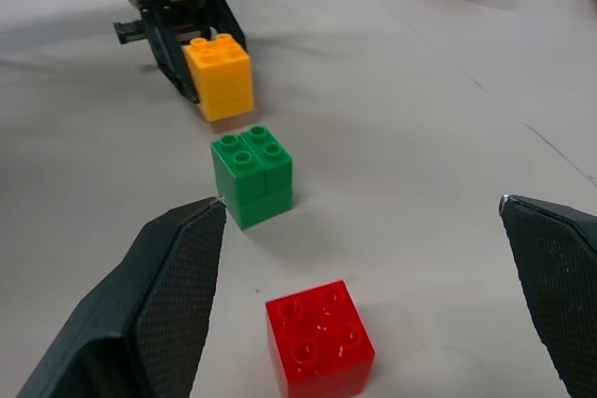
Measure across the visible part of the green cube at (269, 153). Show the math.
Actual span ≈ 3.7 cm
Edges: (257, 126), (285, 189)
Span in the image = √((285 - 257)² + (189 - 126)²) = 69 px
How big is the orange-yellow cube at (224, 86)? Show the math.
Actual span ≈ 4.7 cm
Edges: (213, 40), (232, 115)
Span in the image = √((232 - 213)² + (115 - 40)²) = 77 px
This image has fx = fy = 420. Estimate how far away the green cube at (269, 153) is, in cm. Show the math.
Distance from the camera = focal length × actual span / span in the image = 420 × 3.7 / 69 = 22.5 cm
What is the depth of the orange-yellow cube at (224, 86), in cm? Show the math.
Distance from the camera = focal length × actual span / span in the image = 420 × 4.7 / 77 = 25.6 cm
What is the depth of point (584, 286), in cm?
7.0
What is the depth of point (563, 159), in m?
0.280
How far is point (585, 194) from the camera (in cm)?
25.6
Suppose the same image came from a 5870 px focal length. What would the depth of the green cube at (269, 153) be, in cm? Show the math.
Distance from the camera = focal length × actual span / span in the image = 5870 × 3.7 / 69 = 314.8 cm
